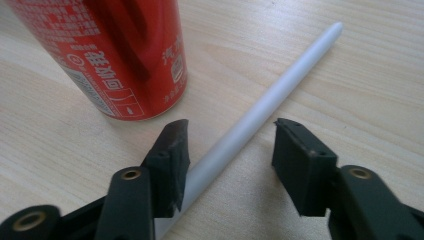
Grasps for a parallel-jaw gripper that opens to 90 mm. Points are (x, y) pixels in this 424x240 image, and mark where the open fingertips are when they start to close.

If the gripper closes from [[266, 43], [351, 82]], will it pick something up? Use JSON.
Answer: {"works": true}

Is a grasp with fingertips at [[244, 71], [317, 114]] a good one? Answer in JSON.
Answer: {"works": true}

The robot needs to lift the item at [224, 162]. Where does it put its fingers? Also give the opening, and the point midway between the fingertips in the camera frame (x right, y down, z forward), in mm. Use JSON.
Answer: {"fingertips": [[245, 86], [294, 120]], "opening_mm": 34, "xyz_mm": [33, -10, 125]}

